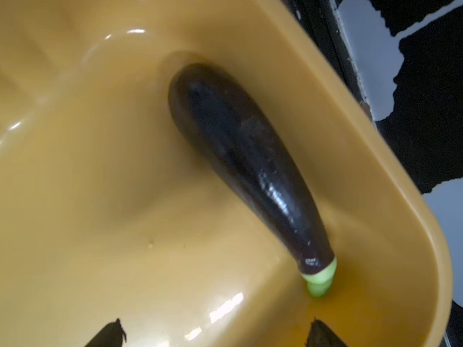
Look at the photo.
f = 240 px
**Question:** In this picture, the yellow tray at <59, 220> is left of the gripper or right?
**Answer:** left

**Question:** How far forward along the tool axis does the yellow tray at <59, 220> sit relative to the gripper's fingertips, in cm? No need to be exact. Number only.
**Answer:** 6

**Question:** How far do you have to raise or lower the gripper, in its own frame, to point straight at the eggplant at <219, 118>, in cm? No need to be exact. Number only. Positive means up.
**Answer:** 7

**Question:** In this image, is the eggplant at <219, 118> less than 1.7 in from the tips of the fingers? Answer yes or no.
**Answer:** No

